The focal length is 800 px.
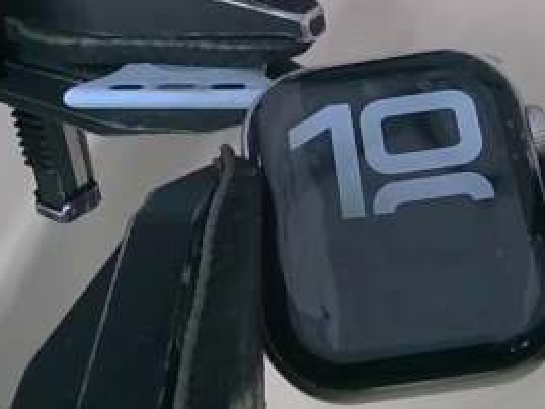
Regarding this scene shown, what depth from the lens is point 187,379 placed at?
0.06 metres

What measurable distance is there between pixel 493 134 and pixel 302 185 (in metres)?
0.02

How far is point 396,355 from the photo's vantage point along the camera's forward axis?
87 millimetres

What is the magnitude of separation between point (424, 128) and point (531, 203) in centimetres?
1.5

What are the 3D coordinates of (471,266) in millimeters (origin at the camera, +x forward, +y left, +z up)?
(87, -22, -7)

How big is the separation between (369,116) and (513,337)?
3.0cm

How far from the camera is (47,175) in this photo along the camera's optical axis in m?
0.17

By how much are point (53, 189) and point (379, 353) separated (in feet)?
0.33

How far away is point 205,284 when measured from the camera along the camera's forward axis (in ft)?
0.23

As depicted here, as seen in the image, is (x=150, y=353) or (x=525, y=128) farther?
(x=525, y=128)

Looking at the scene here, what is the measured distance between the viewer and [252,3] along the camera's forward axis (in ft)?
0.34

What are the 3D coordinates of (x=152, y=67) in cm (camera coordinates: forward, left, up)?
(11.5, 1.7, 2.0)

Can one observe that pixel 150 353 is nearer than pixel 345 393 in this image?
Yes

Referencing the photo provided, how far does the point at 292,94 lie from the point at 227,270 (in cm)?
3.3

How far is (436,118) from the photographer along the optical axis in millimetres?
93

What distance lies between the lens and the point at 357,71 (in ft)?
0.33

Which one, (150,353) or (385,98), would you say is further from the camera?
(385,98)

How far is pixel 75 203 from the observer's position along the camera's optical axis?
0.17m

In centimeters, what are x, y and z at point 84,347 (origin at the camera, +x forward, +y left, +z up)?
(6.7, 1.5, -1.1)

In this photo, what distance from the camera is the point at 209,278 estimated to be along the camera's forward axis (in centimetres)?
7.2
